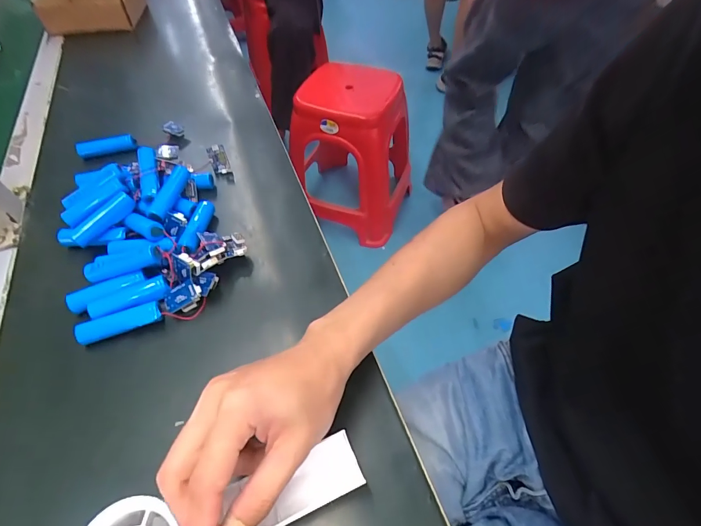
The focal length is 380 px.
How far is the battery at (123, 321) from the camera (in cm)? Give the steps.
Edges: (75, 337), (159, 309)
Actual span ≈ 7.8 cm
Span in pixels = √((159 − 75)² + (337 − 309)²) = 89 px
Distance = focal length × actual span ÷ span in pixels = 380 × 7.8 ÷ 89 = 33.3 cm
